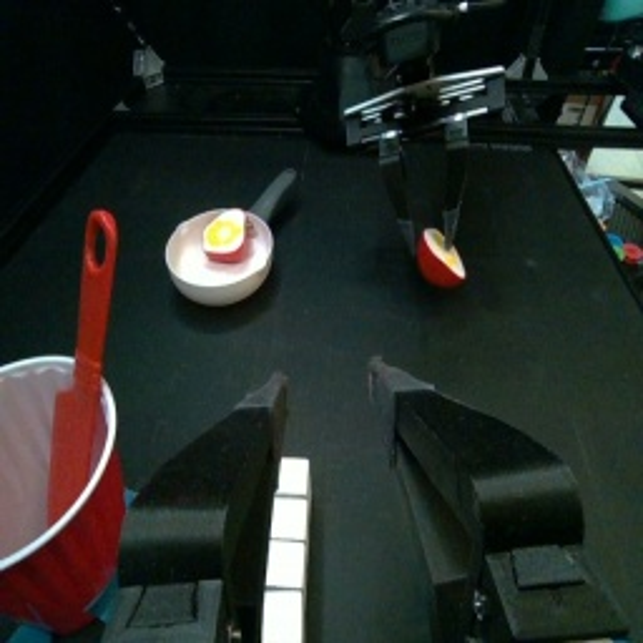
viewer distance to the pan @ (x=217, y=290) = 42.1 cm
the spot at (x=367, y=184) observed depth = 58.5 cm
the spot at (x=576, y=229) minus the spot at (x=36, y=378) depth = 26.8 cm
proximity winner the spot at (x=69, y=568) vs the spot at (x=473, y=611) = the spot at (x=473, y=611)
estimated 3D distance, the pan @ (x=217, y=290) to the spot at (x=36, y=378) = 19.6 cm
